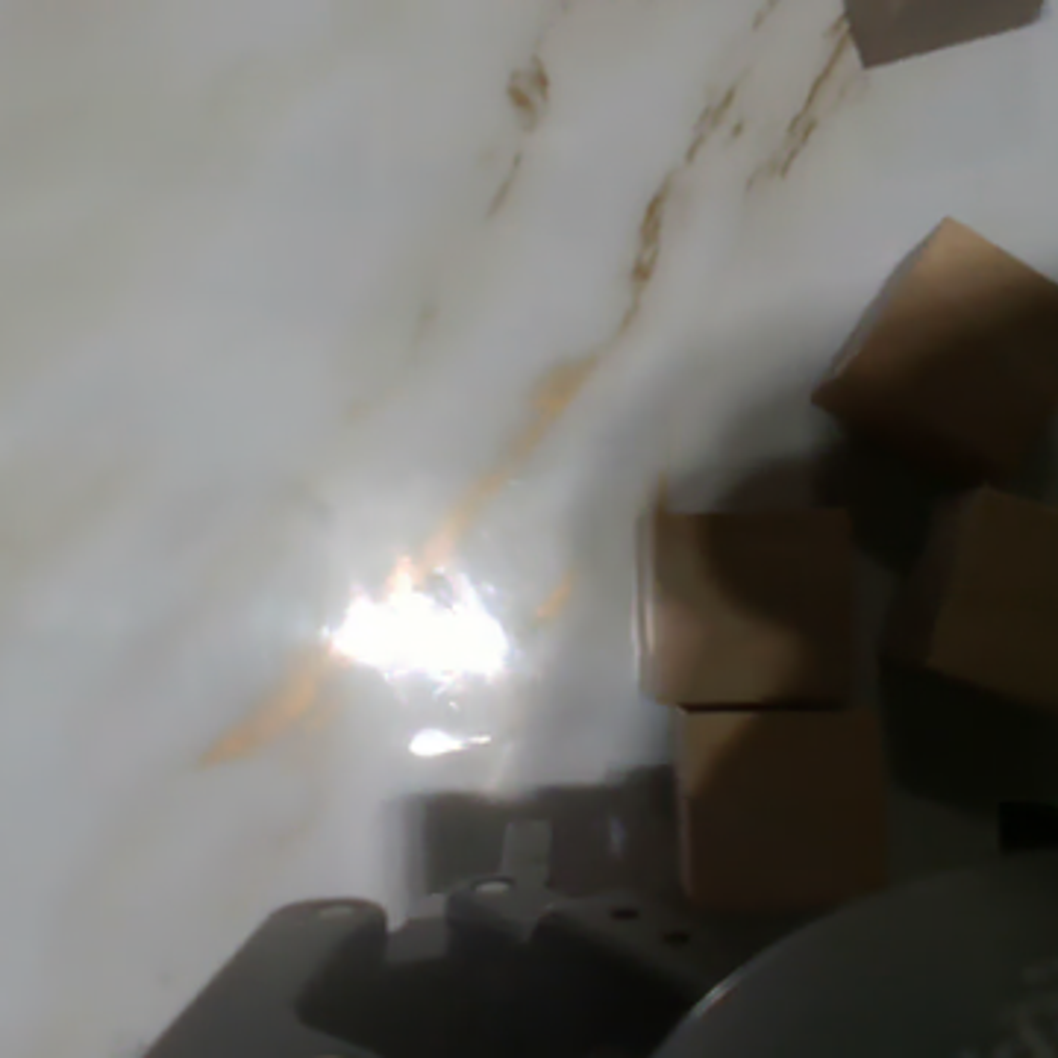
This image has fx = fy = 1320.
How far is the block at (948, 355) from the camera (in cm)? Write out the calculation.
Actual size ≈ 3.3 cm
Endpoints: (872, 307), (1051, 420)
Size in pixels = √((1051 - 872)² + (420 - 307)²) = 212 px
Distance = focal length × actual size / size in pixels = 1320 × 3.3 / 212 = 20.5 cm
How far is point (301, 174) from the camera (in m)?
0.236
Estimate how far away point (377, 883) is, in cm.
23.1
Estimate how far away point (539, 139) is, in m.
0.236
